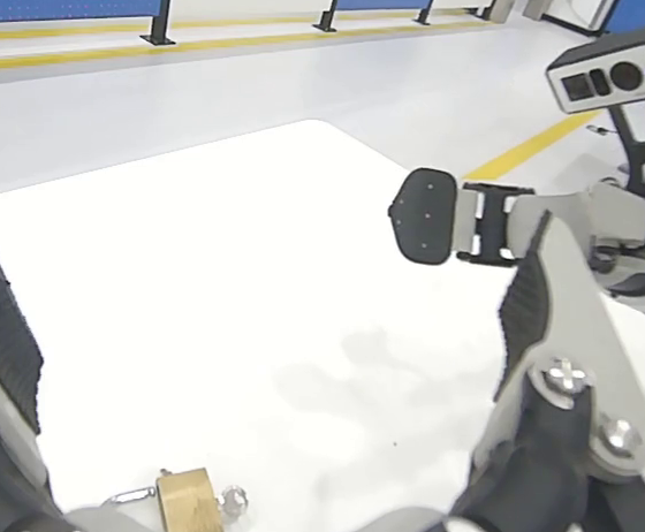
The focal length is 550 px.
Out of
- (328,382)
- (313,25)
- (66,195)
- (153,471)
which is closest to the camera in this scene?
(153,471)

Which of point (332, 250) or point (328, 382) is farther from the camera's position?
point (332, 250)

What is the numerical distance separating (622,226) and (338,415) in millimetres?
258

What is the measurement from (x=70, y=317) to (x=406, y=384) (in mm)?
296

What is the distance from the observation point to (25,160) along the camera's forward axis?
5.249 feet

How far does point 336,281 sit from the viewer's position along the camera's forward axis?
1.945ft

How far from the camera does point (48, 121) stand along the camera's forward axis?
5.846ft

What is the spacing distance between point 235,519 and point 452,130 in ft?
8.66

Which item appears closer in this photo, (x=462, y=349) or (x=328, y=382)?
(x=328, y=382)

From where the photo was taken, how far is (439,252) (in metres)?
0.32

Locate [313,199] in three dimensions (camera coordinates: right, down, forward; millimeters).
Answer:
(-11, -85, 703)

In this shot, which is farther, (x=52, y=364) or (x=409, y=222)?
(x=52, y=364)

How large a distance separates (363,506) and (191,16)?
9.506ft

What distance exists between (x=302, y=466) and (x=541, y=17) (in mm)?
6550

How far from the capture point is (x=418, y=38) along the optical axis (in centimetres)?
401.3

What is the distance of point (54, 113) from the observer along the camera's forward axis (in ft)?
6.01

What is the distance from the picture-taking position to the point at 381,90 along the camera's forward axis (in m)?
2.93

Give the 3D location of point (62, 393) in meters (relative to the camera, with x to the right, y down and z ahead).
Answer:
(-0.190, 0.094, 0.400)

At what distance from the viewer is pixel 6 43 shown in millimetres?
2090

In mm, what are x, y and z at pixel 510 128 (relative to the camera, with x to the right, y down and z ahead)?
(1037, -755, 3041)

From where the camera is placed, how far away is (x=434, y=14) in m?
4.87

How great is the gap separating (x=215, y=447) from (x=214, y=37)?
2860 mm

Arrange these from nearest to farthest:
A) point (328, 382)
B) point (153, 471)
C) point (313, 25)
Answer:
point (153, 471), point (328, 382), point (313, 25)
